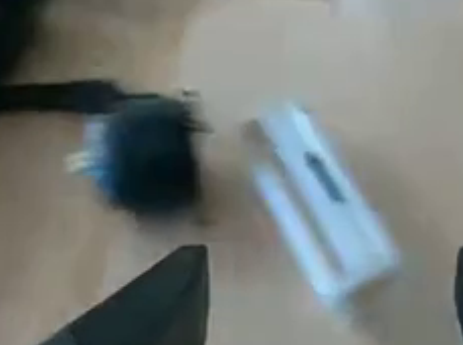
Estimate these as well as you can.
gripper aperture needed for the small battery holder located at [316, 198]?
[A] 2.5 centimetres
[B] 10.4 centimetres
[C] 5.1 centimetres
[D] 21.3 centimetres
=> [A]
